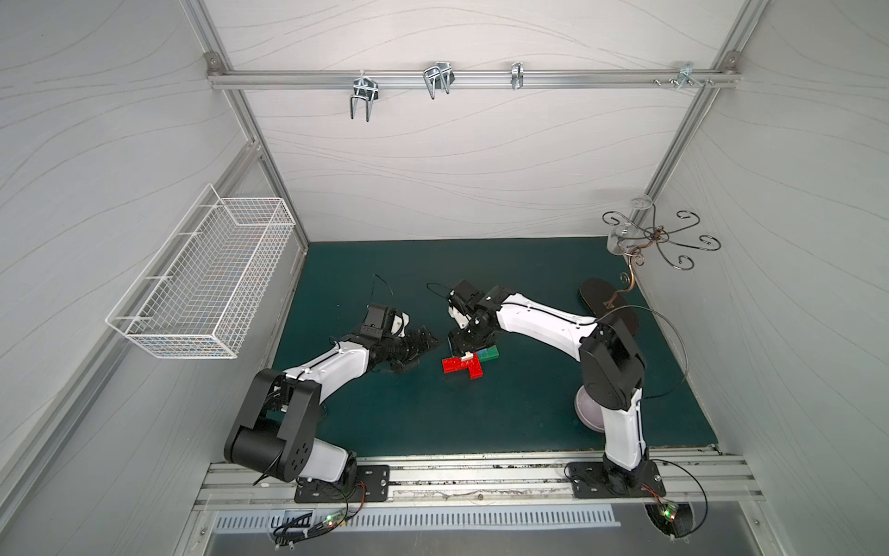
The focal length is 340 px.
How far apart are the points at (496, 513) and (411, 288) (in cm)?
52.5
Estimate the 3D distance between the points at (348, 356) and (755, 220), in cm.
91.1
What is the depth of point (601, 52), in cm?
80.3
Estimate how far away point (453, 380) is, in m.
0.91
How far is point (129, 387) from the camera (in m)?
0.60
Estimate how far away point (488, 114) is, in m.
0.91
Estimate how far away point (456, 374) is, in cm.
90.9
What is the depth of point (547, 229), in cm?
125.3
